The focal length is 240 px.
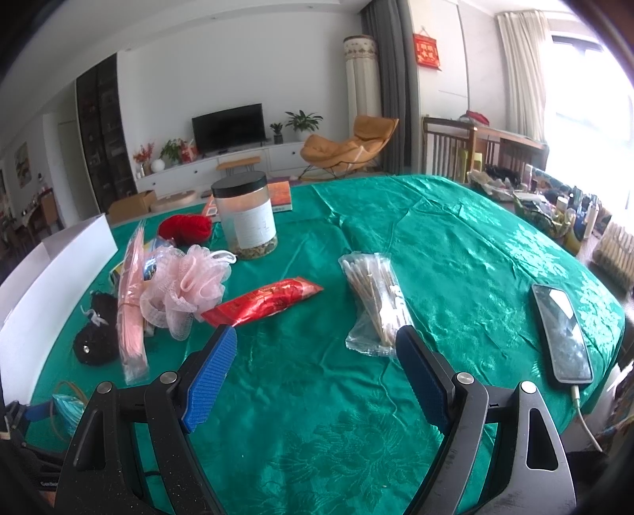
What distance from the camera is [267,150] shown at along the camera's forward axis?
255.6 cm

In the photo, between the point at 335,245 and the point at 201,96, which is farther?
the point at 201,96

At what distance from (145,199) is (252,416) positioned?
116.85 inches

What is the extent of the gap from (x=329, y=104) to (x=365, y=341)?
9.903ft

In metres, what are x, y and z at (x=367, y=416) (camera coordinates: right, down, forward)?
(0.041, 0.118, 0.157)

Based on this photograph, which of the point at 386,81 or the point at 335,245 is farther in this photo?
the point at 386,81

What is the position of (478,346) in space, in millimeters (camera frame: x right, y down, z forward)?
(162, 83, 190)

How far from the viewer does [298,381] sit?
190 mm

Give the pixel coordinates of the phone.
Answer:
(563, 337)

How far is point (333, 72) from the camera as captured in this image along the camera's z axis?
7.410 feet

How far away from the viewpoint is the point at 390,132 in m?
1.876

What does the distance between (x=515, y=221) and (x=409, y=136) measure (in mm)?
2250

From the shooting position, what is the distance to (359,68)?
204.4cm

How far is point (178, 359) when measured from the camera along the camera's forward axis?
209 mm

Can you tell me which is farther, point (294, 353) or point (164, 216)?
point (164, 216)

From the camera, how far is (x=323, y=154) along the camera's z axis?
6.577 ft

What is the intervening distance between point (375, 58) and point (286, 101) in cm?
116.2

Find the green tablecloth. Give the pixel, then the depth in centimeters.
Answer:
[456,246], 34.1 centimeters

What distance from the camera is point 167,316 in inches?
8.04
